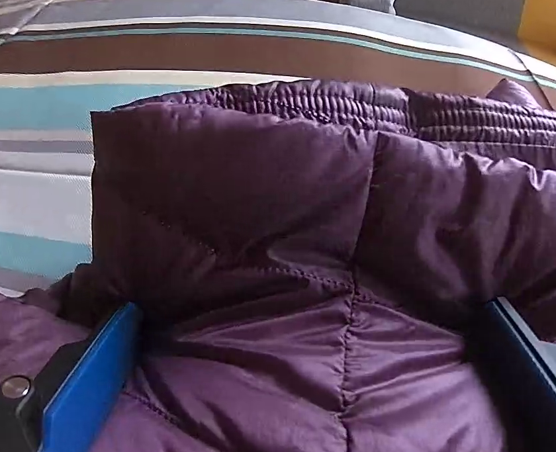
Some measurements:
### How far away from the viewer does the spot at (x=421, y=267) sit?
4.0 in

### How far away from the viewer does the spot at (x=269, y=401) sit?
3.5 in

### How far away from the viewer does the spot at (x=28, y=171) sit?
7.0 in

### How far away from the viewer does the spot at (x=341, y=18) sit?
10.9 in

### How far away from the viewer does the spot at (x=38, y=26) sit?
10.9 in

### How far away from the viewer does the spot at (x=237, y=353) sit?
3.8 in

